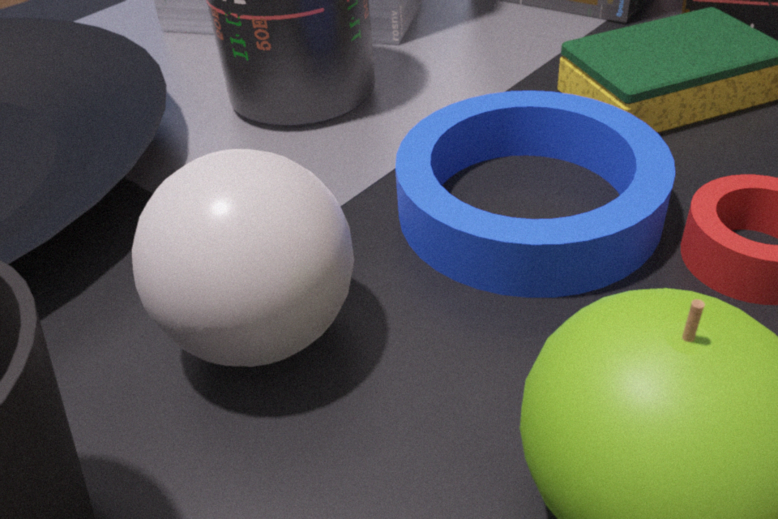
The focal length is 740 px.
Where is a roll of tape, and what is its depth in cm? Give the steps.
Location: (534, 243)
Edges: (397, 194), (669, 194)
Size in the image = 669 − 397 = 272 px
Physical size ≈ 9.5 cm
Distance = focal length × physical size / size in the image = 740 × 9.5 / 272 = 25.8 cm
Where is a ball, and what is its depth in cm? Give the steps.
Location: (242, 258)
Edges: (135, 238), (350, 277)
Size in the image = √((350 − 135)² + (277 − 238)²) = 219 px
Physical size ≈ 6.2 cm
Distance = focal length × physical size / size in the image = 740 × 6.2 / 219 = 20.9 cm
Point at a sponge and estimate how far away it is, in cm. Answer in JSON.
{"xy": [674, 68], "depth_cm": 31.9}
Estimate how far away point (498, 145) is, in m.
0.317
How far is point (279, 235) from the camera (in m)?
0.200
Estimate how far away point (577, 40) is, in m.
0.345
